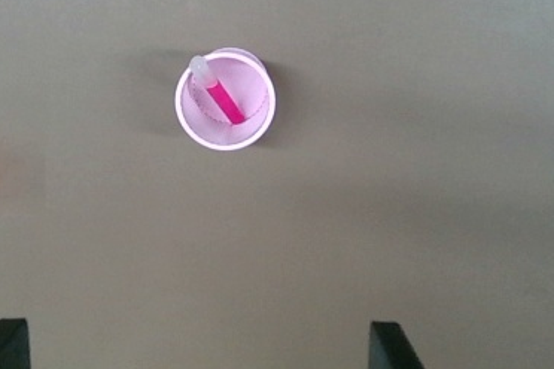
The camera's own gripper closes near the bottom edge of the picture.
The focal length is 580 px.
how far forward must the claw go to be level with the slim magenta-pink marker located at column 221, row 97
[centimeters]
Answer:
39.4 centimeters.
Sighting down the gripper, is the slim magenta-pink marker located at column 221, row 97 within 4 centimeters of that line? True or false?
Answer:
False.
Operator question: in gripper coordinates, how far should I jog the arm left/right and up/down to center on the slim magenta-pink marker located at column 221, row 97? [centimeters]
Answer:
Left 0.5 centimeters, up 6.7 centimeters.
